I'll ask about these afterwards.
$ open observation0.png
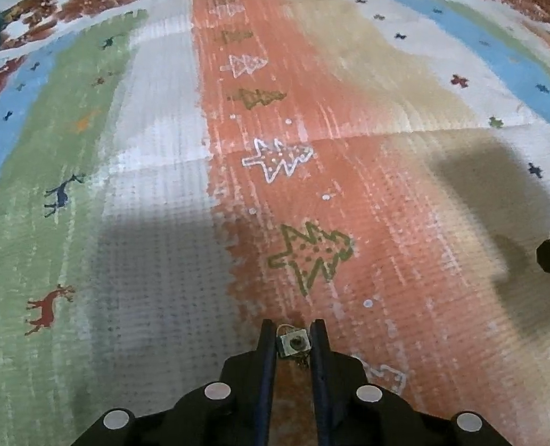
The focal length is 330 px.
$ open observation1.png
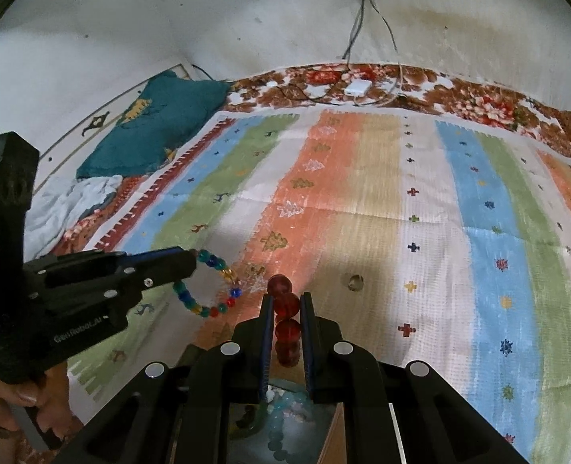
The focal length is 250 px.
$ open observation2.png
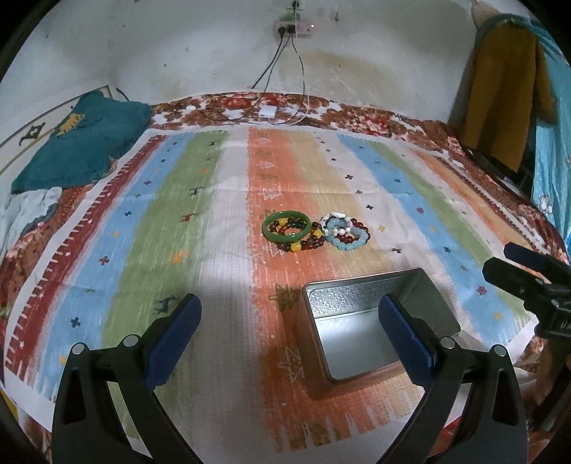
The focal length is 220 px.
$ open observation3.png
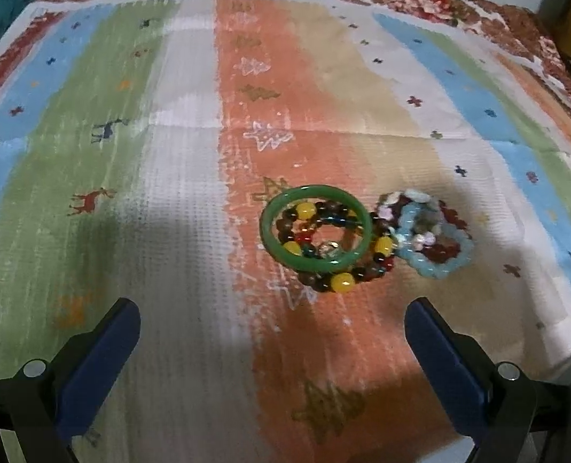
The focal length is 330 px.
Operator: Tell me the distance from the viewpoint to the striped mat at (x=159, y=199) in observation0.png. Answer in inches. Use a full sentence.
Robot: Along the camera's viewing axis, the striped mat at (x=159, y=199) in observation0.png is 7.0 inches out.
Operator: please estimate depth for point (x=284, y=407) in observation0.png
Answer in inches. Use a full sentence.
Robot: Measured from the camera, point (x=284, y=407) in observation0.png is 4.5 inches away.
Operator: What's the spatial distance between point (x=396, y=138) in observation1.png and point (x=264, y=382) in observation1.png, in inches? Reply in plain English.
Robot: Straight-line distance, point (x=396, y=138) in observation1.png to point (x=264, y=382) in observation1.png: 21.9 inches.
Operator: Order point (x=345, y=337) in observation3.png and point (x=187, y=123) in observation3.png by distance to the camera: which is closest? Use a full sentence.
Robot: The nearer to the camera, of point (x=345, y=337) in observation3.png and point (x=187, y=123) in observation3.png, is point (x=345, y=337) in observation3.png.
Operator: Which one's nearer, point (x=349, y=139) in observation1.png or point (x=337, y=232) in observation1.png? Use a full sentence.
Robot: Weighing point (x=349, y=139) in observation1.png against point (x=337, y=232) in observation1.png for camera distance, the nearer is point (x=337, y=232) in observation1.png.
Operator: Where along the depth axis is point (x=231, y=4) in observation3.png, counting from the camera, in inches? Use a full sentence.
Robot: The camera's distance to point (x=231, y=4) in observation3.png comes out to 17.8 inches.
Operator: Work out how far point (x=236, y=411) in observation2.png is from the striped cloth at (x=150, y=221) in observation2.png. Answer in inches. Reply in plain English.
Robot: Straight-line distance, point (x=236, y=411) in observation2.png to the striped cloth at (x=150, y=221) in observation2.png: 12.2 inches.
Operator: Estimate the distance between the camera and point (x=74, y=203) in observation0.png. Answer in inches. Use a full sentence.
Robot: The camera is separated from point (x=74, y=203) in observation0.png by 7.0 inches.
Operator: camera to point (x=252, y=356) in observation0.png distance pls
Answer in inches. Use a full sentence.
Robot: The distance from the camera to point (x=252, y=356) in observation0.png is 3.7 inches.
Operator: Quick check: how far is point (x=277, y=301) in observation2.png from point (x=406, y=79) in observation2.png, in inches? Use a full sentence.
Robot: The distance separating point (x=277, y=301) in observation2.png and point (x=406, y=79) in observation2.png is roughly 51.9 inches.
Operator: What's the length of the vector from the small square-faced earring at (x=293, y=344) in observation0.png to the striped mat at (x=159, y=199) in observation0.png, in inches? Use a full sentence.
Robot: The small square-faced earring at (x=293, y=344) in observation0.png and the striped mat at (x=159, y=199) in observation0.png sit about 4.4 inches from each other.
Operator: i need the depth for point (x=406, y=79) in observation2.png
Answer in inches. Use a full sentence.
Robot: From the lens, point (x=406, y=79) in observation2.png is about 34.1 inches away.
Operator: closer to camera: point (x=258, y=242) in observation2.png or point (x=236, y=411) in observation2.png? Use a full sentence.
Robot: Of point (x=258, y=242) in observation2.png and point (x=236, y=411) in observation2.png, nearest the camera position is point (x=236, y=411) in observation2.png.
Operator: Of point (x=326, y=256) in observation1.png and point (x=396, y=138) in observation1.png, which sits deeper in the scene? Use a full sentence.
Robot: For point (x=326, y=256) in observation1.png versus point (x=396, y=138) in observation1.png, the deeper object is point (x=396, y=138) in observation1.png.
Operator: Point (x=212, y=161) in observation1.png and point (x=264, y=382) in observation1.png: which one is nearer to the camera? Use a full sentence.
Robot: Of point (x=212, y=161) in observation1.png and point (x=264, y=382) in observation1.png, the lower depth value goes to point (x=264, y=382) in observation1.png.
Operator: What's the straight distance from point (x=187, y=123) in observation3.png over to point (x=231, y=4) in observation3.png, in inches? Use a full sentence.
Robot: Point (x=187, y=123) in observation3.png and point (x=231, y=4) in observation3.png are 13.4 inches apart.
